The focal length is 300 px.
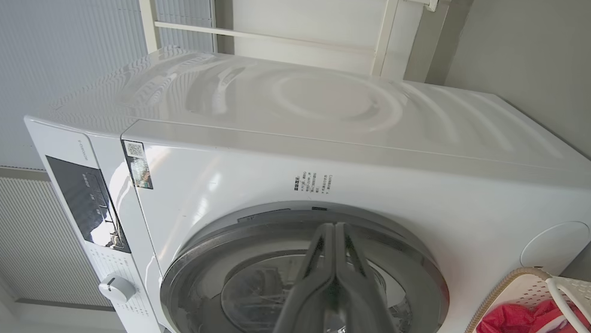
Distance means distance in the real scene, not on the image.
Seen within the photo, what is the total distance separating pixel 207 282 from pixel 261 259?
0.323 ft

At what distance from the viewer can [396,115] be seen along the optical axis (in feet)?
1.739

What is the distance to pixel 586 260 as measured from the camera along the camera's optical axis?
0.410m

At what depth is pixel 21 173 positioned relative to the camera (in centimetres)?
140.6

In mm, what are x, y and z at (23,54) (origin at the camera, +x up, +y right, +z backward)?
(415, -1017, -1223)

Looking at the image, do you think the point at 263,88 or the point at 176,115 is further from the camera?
the point at 263,88

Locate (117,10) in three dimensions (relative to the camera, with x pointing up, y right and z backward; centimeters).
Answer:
(53.9, -61.7, -115.1)

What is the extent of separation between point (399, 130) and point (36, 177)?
1622 mm

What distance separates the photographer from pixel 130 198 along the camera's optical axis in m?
0.411

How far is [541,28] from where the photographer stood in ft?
1.992

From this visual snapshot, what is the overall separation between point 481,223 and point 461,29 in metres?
0.825

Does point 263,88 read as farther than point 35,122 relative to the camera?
Yes

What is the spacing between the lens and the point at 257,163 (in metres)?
0.373

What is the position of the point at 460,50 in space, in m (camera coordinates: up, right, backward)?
(0.378, 0.538, -0.955)

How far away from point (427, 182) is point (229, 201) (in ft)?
0.859

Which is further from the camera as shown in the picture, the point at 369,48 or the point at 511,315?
the point at 369,48

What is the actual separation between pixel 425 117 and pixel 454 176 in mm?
212

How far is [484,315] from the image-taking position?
0.461 metres

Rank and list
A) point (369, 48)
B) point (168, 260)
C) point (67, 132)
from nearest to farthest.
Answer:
point (67, 132), point (168, 260), point (369, 48)

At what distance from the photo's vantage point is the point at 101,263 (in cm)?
47.5

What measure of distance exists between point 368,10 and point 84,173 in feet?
3.561

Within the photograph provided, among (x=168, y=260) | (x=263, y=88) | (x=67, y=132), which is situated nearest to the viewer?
(x=67, y=132)

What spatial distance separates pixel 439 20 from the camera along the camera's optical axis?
0.987 m
